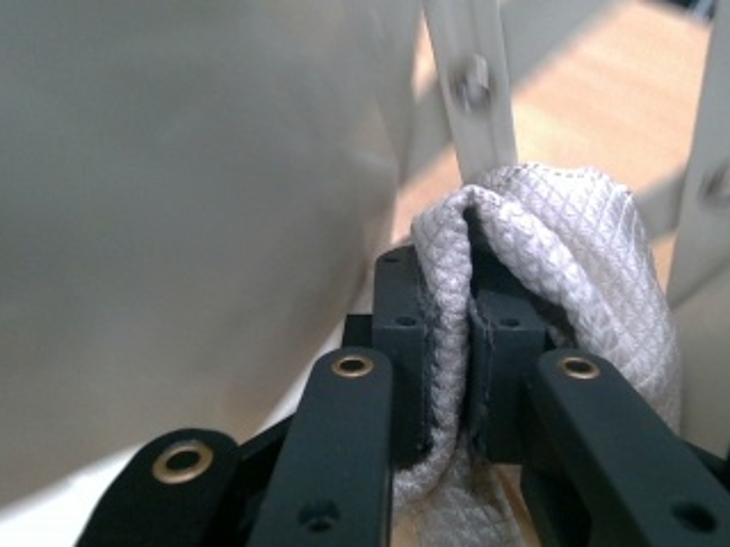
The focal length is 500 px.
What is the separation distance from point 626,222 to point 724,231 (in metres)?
0.021

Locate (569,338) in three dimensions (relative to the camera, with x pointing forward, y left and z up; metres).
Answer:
(0.089, -0.038, -0.012)

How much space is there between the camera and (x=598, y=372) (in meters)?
0.068

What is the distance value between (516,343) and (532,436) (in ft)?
0.047

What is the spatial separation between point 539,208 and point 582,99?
0.176 m

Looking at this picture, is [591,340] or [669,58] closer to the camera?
[591,340]

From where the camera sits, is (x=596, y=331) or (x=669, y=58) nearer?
(x=596, y=331)

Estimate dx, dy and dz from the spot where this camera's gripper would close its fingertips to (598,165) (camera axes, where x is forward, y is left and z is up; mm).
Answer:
(101, -88, 57)

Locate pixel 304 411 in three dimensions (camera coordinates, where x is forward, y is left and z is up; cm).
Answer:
(6.3, 0.8, -1.8)

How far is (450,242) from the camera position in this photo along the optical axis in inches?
3.64

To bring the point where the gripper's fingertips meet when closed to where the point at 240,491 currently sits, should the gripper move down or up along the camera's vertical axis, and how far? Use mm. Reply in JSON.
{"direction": "down", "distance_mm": 18}

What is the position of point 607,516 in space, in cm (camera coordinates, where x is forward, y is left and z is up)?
(5.0, -2.5, -2.5)

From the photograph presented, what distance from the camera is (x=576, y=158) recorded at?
214 millimetres

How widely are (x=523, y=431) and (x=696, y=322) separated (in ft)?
0.157

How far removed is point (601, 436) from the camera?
2.20 inches

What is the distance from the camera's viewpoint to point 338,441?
0.058 m

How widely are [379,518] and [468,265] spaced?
0.176ft

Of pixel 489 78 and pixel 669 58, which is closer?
pixel 489 78

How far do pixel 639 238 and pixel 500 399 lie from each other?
0.137 feet

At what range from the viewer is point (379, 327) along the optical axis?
0.259 ft

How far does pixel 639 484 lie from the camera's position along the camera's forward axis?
4.9 centimetres

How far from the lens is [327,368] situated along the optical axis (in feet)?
0.238

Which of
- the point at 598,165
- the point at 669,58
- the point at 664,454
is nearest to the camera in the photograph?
the point at 664,454

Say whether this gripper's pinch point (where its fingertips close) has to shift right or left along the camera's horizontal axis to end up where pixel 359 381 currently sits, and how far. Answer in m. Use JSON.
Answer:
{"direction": "left", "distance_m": 0.017}

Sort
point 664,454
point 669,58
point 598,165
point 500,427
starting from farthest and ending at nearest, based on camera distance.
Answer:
point 669,58, point 598,165, point 500,427, point 664,454

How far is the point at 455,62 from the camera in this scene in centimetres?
8.9

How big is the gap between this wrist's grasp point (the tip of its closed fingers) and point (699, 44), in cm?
26.1
